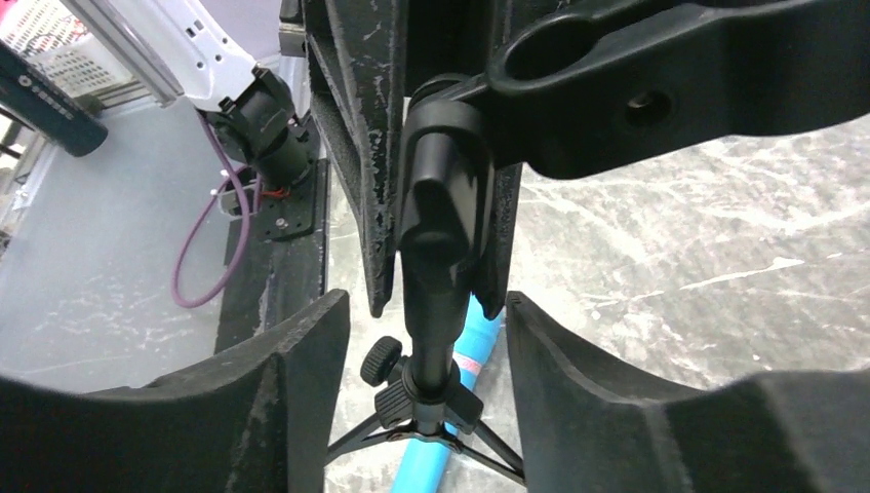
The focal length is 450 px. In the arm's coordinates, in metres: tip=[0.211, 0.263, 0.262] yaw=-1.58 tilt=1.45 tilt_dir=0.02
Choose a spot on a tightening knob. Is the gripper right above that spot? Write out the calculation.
Tightening knob: at (385, 353)
Going straight down, the gripper lands at: (425, 300)
Offset right in the picture ≈ -0.028 m
Offset up in the picture ≈ -0.003 m
Picture right, in the arm's axes = (cos(yaw), sin(yaw)) = (cos(-1.58), sin(-1.58)) = (-0.009, -1.000)
Picture up, in the arm's axes = (-sin(yaw), cos(yaw)) = (1.000, -0.009)
Move = offset right × picture right + offset up × picture up = -0.028 × (-0.009, -1.000) + (-0.003) × (1.000, -0.009) = (-0.003, 0.028) m
Goal = tip + move = (0.211, 0.263) + (-0.003, 0.028) = (0.208, 0.291) m
Distance to move = √((-0.003)² + 0.028²) = 0.028 m
Lined up (within 0.02 m)? 0.028 ≥ 0.02, so no
